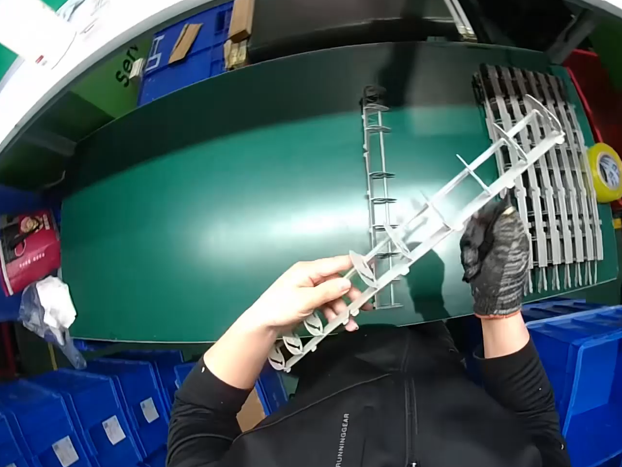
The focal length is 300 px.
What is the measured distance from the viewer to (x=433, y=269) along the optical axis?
1.633 ft

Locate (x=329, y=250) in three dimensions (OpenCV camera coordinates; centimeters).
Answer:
(3.4, 3.0, 52.8)

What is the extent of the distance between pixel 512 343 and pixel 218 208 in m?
0.57

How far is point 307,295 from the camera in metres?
0.31

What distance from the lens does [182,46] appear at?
735 millimetres

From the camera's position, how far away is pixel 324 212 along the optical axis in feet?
1.80

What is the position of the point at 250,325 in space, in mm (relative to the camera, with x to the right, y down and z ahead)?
(-71, 102, 320)

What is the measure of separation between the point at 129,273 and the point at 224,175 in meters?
0.32

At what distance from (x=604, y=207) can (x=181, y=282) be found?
3.087ft

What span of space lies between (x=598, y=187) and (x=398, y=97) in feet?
1.58

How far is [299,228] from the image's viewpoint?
554mm

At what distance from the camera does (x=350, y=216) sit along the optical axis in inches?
21.01

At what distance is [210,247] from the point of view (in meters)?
0.58

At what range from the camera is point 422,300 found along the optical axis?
49.5 cm

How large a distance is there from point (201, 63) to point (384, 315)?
812 millimetres

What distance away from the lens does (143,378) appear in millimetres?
1095

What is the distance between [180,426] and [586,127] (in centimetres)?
93.0

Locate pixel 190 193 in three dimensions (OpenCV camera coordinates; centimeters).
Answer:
(-27.0, -9.0, 61.7)
